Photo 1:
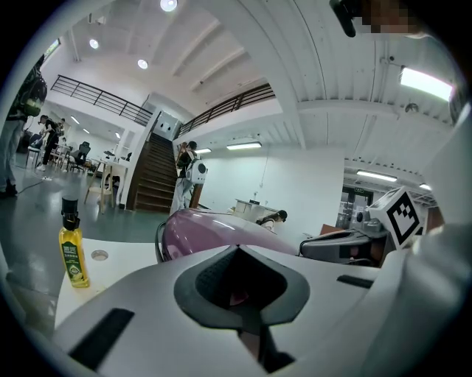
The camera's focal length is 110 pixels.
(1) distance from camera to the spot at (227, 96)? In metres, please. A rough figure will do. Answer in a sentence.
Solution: From where the picture was taken, the spot at (227, 96) is about 5.1 m away.
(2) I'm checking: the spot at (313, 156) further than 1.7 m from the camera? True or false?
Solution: True
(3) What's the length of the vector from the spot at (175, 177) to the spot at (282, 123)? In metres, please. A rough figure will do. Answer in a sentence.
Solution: The distance of the spot at (175, 177) from the spot at (282, 123) is about 3.4 m.
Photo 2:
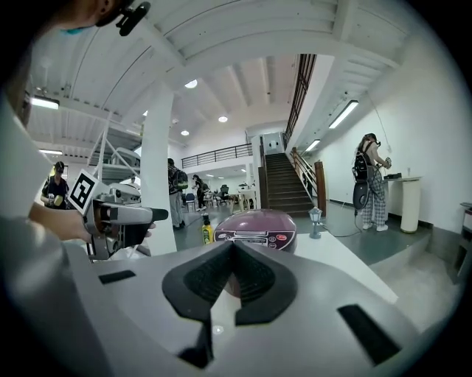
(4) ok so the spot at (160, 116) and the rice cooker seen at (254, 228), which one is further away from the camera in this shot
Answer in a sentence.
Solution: Comparing the spot at (160, 116) with the rice cooker seen at (254, 228), the object at greater depth is the spot at (160, 116).
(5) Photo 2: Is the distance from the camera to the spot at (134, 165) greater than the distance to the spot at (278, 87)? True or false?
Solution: False
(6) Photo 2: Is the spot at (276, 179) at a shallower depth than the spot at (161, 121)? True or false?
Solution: False
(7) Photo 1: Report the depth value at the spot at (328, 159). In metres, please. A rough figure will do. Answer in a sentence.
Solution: The spot at (328, 159) sits 2.1 m from the camera.
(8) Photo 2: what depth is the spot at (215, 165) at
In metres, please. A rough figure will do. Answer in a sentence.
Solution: From the look of it, the spot at (215, 165) is 7.5 m from the camera.
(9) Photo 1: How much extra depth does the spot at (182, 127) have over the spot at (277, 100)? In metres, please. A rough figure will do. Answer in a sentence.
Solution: Along the optical axis, the spot at (182, 127) lies beyond the spot at (277, 100) by 3.6 m.
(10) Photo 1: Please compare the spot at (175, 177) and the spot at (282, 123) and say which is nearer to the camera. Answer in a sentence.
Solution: Between the spot at (282, 123) and the spot at (175, 177), the nearer to the camera turns out to be the spot at (282, 123).
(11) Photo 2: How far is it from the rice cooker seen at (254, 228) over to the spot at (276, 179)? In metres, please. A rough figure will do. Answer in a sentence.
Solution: Measured in 3D, the distance from the rice cooker seen at (254, 228) to the spot at (276, 179) is 4.1 m.
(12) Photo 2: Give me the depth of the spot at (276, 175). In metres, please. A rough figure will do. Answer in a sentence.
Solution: The distance between the lens and the spot at (276, 175) is 4.3 m.
